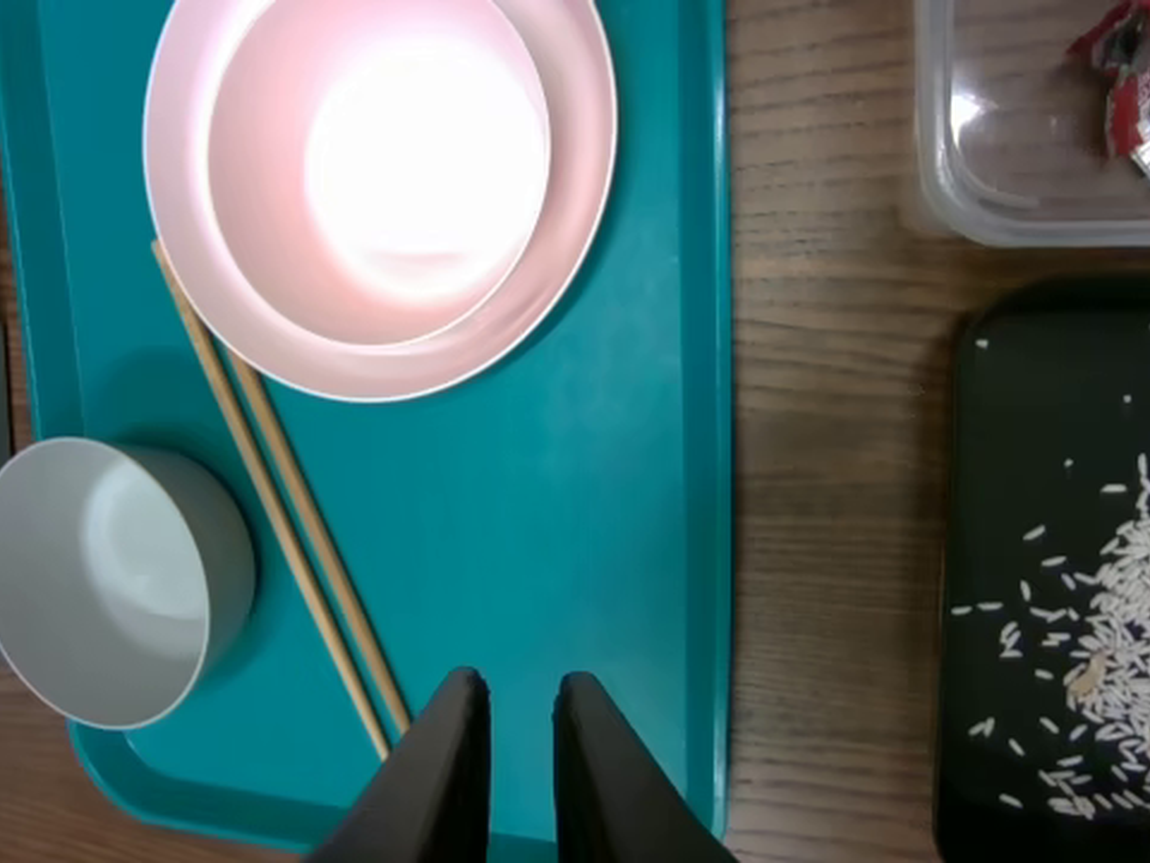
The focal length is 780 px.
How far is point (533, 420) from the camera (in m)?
0.296
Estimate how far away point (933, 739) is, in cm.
27.1
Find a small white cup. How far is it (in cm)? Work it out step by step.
Pixel: (118, 571)
Endpoints: (116, 447), (116, 727)
Size in the image = 727 - 447 = 280 px
Real size: about 11.8 cm
Distance = focal length * real size / size in the image = 780 * 11.8 / 280 = 32.9 cm
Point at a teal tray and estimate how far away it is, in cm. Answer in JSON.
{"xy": [528, 490], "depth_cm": 30.0}
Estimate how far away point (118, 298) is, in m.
0.343
